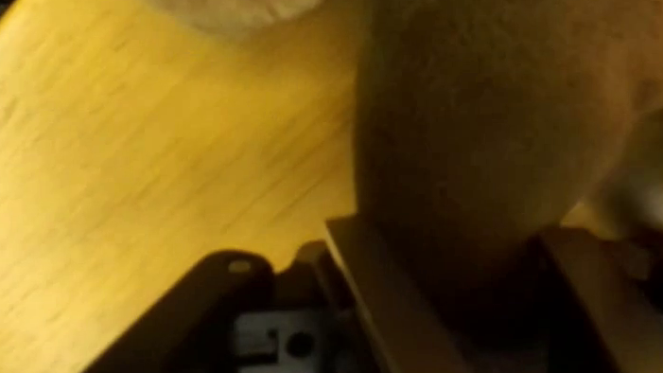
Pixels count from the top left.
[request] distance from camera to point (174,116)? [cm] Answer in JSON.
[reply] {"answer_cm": 17.2}
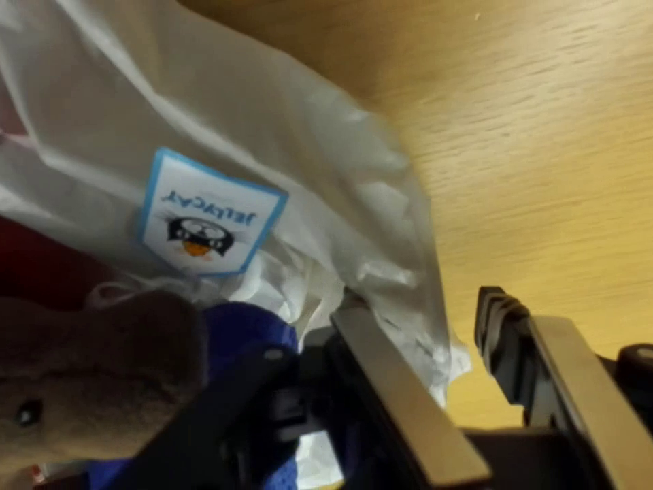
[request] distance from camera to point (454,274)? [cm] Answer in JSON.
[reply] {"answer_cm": 25.6}
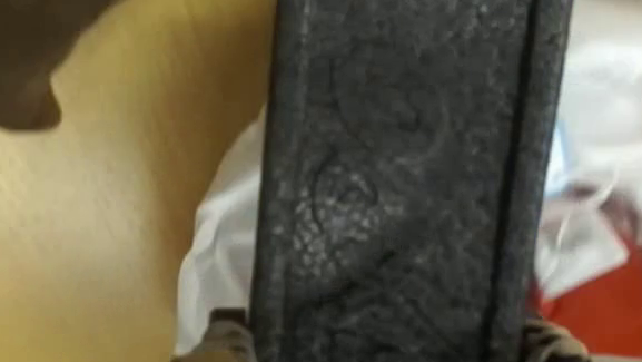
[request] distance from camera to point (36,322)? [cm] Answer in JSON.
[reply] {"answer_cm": 32.0}
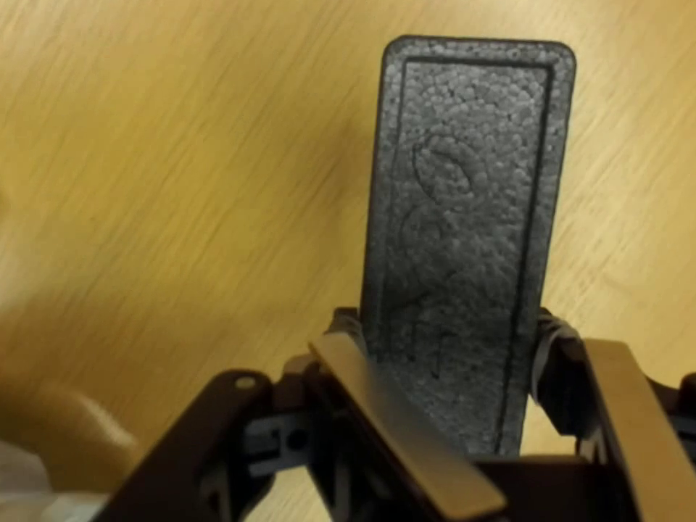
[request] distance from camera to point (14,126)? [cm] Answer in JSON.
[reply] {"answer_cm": 21.8}
